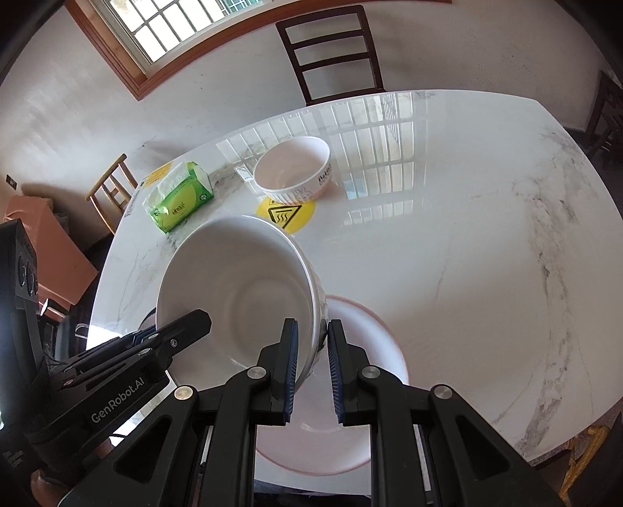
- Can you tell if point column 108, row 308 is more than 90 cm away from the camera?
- nope
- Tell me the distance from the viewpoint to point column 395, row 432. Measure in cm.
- 5.0 cm
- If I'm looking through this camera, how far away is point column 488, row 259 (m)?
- 0.231 m
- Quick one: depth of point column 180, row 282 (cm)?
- 15.4 cm
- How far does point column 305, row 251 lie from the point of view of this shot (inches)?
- 12.4 in
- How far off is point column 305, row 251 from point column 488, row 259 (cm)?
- 23.6 cm
